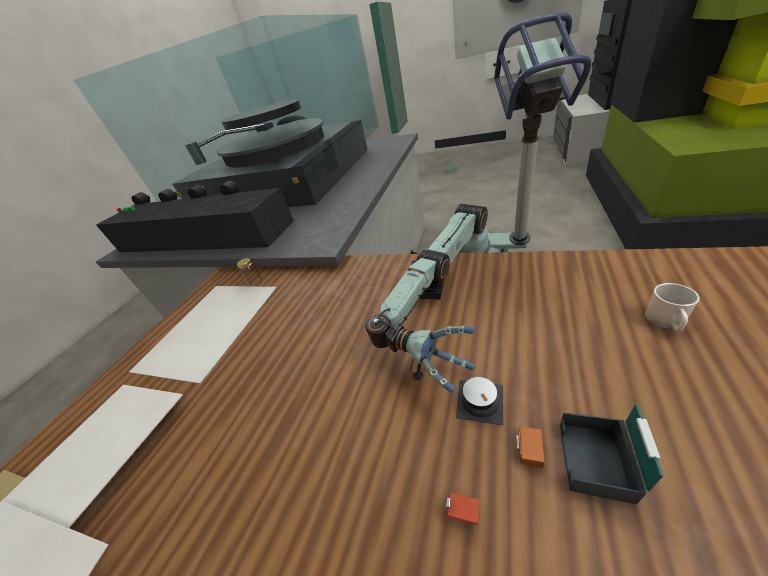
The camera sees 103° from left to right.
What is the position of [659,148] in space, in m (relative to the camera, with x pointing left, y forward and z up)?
(-1.838, 2.060, 0.930)

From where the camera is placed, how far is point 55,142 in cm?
277.5

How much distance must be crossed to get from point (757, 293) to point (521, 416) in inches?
30.92

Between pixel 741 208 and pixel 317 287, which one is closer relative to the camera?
pixel 317 287

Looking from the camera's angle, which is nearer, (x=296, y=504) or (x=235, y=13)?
(x=296, y=504)

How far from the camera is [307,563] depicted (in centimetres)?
60.4

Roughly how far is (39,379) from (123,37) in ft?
11.45

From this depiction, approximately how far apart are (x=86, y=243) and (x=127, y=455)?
3220 millimetres

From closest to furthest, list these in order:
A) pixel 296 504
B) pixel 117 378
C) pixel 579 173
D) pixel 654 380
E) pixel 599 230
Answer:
pixel 296 504 → pixel 654 380 → pixel 117 378 → pixel 599 230 → pixel 579 173

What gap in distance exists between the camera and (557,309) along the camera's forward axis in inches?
38.07

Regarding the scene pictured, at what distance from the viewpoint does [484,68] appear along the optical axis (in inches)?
170.19

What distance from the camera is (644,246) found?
221.2 centimetres

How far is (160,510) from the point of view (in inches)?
29.13

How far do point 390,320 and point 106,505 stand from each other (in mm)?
855

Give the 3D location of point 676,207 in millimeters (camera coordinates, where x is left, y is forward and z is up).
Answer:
(-1953, 2062, 538)

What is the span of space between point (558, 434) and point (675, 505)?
7.94 inches

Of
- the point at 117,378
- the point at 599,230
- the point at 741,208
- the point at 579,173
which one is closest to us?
the point at 117,378

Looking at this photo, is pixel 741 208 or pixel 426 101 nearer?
pixel 741 208

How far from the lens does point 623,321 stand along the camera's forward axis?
884mm

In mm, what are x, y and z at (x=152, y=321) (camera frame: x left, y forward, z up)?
(2204, 2941, -319)

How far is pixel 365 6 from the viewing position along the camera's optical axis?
13.884 feet

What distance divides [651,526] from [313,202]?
190.2 cm

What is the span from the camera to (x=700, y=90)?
2231 millimetres
